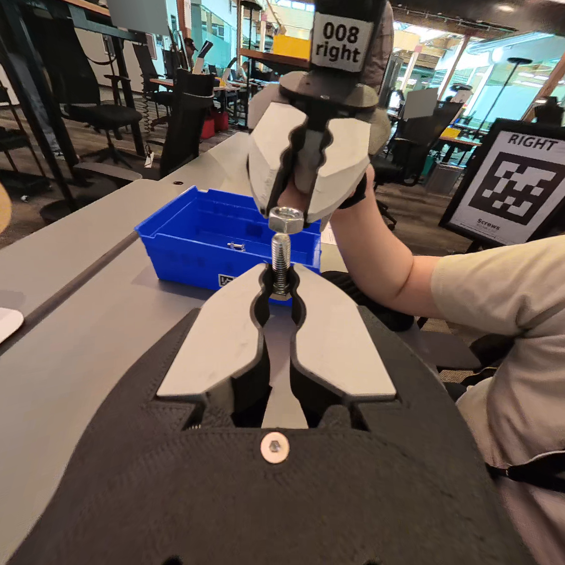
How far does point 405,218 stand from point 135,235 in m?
2.89

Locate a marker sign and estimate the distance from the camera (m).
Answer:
(516, 189), 0.635 m

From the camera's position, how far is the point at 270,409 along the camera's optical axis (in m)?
0.28

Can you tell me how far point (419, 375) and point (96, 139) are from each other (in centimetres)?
448.0

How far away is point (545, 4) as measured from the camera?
13.604 ft

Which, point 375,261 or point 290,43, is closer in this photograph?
point 375,261

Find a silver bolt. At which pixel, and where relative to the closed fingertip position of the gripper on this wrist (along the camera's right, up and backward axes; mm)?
[279,259], offset (-1, 2, 27)

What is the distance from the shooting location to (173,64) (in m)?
2.58

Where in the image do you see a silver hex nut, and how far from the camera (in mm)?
(285,218), 110 mm

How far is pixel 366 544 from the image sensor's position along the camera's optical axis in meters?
0.04

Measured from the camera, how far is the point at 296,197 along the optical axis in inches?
8.12

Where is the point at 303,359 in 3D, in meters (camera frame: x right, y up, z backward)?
(0.007, -0.024, -0.073)

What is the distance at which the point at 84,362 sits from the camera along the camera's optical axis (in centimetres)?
29.3

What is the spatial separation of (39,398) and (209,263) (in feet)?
0.80

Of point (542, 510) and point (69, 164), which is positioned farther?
point (69, 164)

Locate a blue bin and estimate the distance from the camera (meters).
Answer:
(189, 244), 0.351 meters

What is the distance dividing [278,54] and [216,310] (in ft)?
6.18

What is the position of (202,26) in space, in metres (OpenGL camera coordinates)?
(-1.675, 5.350, -4.951)

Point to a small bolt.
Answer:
(236, 246)

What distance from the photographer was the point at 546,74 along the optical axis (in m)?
4.42

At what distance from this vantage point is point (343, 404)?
0.06 m

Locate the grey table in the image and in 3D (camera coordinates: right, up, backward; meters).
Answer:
[76, 305], at (-0.306, -0.035, -0.352)

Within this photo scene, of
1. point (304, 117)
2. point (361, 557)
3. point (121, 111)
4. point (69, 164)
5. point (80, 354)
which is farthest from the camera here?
point (121, 111)
